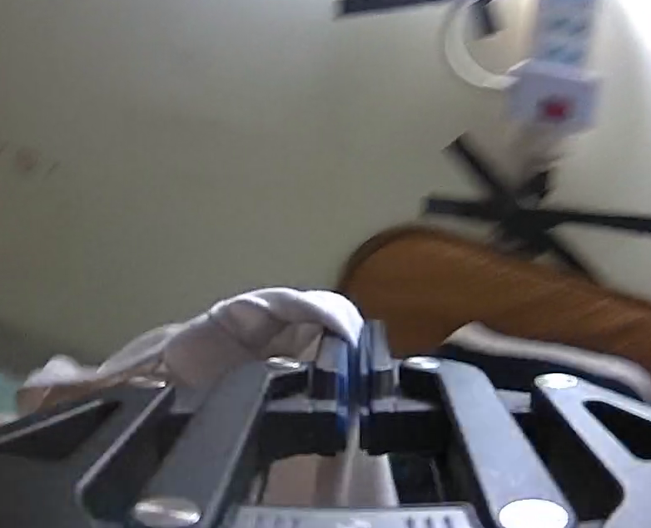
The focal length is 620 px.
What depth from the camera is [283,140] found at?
592 millimetres

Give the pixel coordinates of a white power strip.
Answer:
[564, 46]

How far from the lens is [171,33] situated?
0.606 meters

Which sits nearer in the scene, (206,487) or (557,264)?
(206,487)

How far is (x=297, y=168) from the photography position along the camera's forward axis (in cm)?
59.3

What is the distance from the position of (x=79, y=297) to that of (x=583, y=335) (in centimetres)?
53.1

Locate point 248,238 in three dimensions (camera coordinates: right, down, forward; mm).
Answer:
(-77, -25, 612)

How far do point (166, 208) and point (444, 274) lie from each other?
292mm

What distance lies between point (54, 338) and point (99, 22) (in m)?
0.366

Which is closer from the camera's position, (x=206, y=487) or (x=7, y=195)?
(x=206, y=487)

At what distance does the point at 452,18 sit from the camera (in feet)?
1.742

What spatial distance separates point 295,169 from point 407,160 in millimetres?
109

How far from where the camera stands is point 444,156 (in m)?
0.561

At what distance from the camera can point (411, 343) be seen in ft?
1.856

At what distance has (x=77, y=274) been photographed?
26.03 inches

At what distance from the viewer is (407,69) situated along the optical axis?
55.8cm

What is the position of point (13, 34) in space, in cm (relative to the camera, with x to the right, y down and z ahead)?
(-38.9, -27.4, 65.3)
